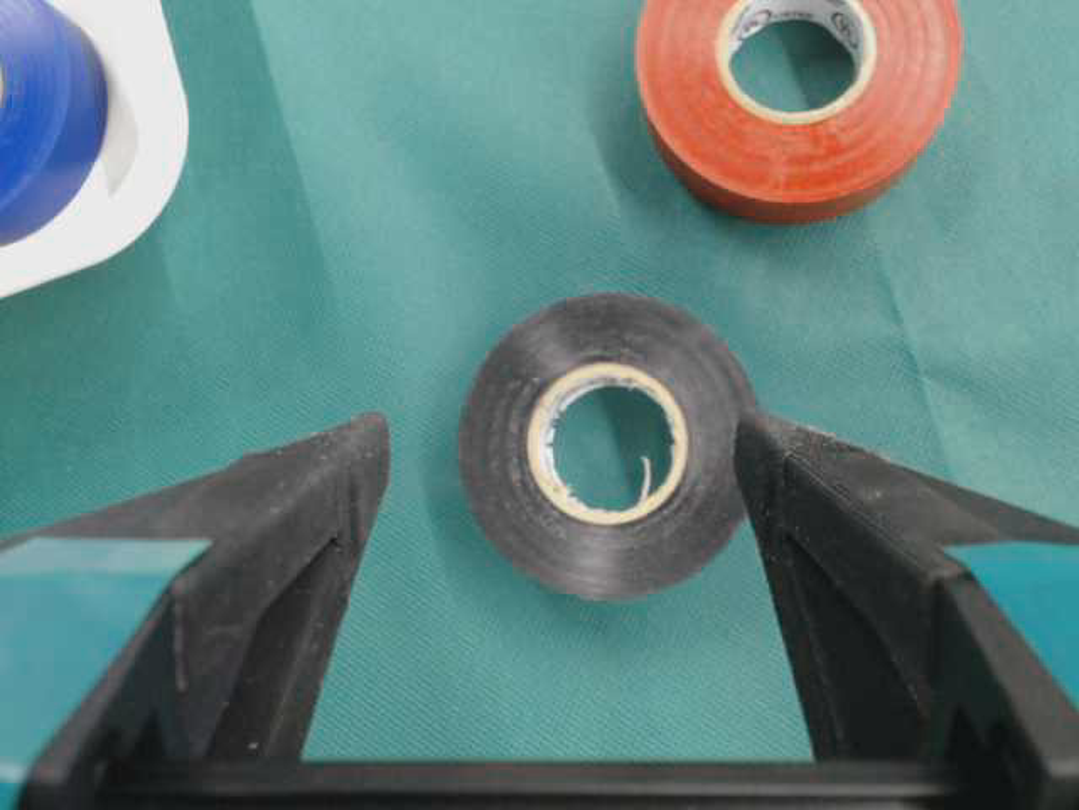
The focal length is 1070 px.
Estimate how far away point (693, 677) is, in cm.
25.3
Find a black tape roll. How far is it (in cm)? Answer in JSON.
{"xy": [506, 456], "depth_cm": 24.8}
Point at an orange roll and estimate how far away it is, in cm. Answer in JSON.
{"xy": [675, 100], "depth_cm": 25.1}
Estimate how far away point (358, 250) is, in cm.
27.8
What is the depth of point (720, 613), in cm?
25.4
